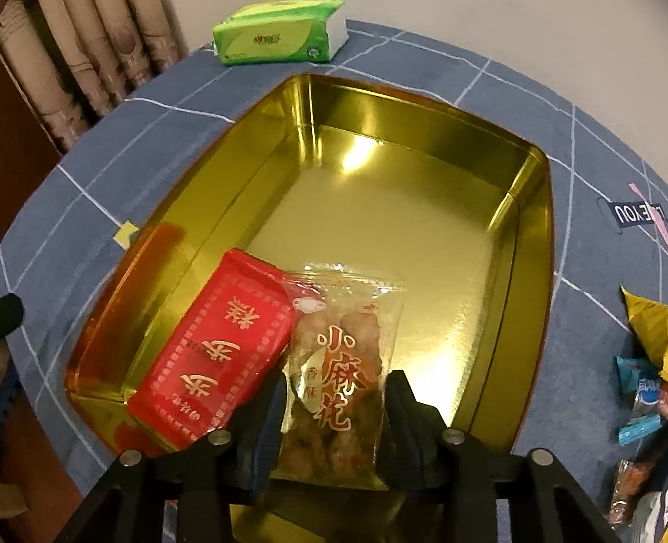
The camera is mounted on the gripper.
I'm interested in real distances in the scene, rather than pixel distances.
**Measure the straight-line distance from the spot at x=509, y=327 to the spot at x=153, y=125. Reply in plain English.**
The 3D distance between the spot at x=509, y=327 and the spot at x=153, y=125 comes to 13.7 in.

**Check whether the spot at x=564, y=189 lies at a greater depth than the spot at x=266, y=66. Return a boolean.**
False

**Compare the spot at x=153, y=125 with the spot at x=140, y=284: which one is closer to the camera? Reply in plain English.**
Out of the spot at x=153, y=125 and the spot at x=140, y=284, closest to the camera is the spot at x=140, y=284.

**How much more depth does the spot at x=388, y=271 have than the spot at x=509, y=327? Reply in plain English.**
Taking the spot at x=509, y=327 as the reference, the spot at x=388, y=271 is farther away by 1.2 in.

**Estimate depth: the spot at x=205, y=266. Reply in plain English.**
As far as I can tell, the spot at x=205, y=266 is 6.6 in from the camera.

